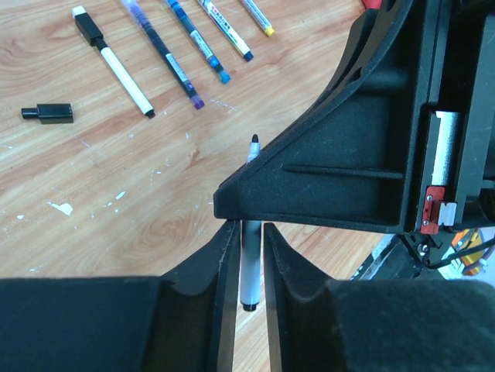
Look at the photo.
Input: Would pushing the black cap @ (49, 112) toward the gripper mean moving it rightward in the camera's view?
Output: yes
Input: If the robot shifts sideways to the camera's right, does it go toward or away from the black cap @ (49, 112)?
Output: away from
